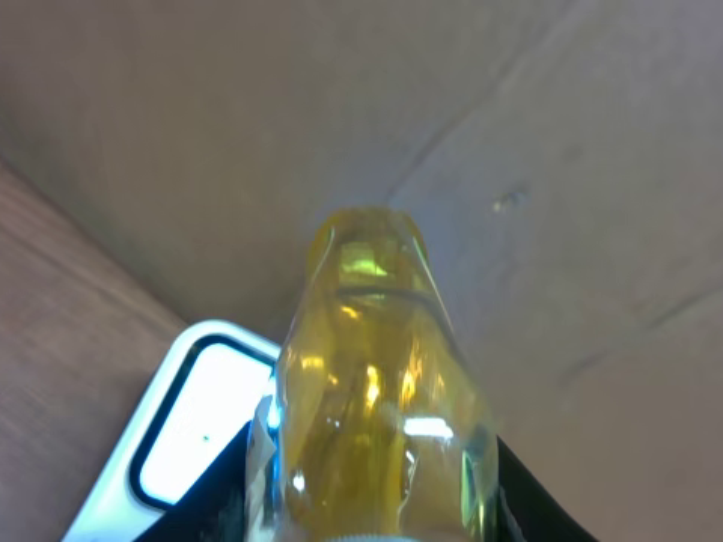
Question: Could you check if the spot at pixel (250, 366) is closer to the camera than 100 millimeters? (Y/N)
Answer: N

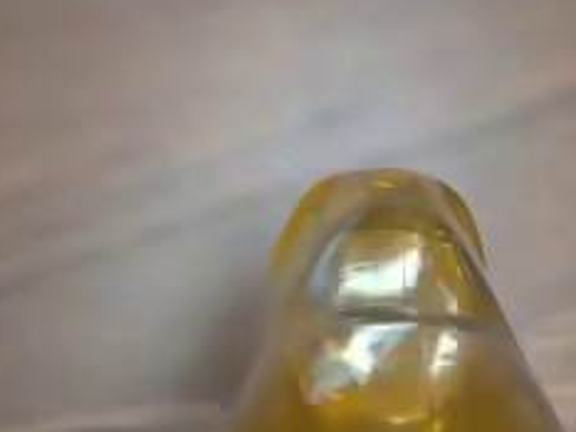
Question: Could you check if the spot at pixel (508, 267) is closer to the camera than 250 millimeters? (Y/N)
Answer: N

